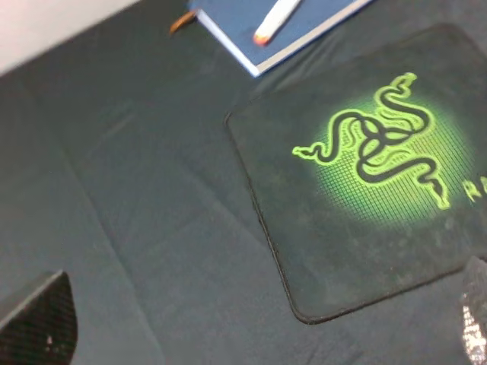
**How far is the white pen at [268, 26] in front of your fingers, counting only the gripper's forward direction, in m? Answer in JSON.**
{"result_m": 0.447}

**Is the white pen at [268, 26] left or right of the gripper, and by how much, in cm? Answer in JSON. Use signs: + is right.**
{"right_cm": 2.2}

